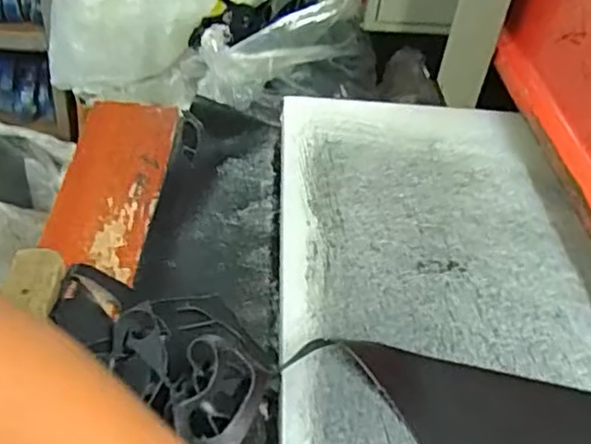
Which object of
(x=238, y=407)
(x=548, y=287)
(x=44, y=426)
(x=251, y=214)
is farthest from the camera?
(x=251, y=214)

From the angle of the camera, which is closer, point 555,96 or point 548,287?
point 548,287

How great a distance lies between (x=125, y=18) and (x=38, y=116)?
1.639ft

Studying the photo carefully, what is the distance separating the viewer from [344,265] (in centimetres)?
63.0

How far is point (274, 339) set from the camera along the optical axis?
60.1 centimetres

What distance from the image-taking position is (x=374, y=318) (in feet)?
1.922

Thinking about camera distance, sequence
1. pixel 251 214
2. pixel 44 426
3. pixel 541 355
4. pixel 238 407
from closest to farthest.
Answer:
pixel 44 426, pixel 238 407, pixel 541 355, pixel 251 214

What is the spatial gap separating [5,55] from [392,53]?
0.940 meters

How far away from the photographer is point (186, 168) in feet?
2.390

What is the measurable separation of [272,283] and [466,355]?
18.8 centimetres

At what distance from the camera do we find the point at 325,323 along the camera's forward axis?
0.577 meters

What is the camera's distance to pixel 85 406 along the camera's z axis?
317 mm

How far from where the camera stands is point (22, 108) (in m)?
1.597

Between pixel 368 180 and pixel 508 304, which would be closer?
pixel 508 304

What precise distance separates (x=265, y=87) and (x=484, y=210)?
2.054 feet

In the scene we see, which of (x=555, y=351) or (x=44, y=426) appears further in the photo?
(x=555, y=351)

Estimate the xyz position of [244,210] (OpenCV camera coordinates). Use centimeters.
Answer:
(-5.6, -1.3, 71.1)

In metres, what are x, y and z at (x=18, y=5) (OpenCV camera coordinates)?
(-0.597, -0.466, 1.334)

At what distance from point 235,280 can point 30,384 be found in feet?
1.101

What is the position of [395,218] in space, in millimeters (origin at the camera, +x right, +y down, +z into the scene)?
(101, -5, 685)

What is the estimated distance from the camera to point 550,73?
747 mm

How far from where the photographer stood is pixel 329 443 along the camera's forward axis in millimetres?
499

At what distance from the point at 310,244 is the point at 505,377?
0.200m
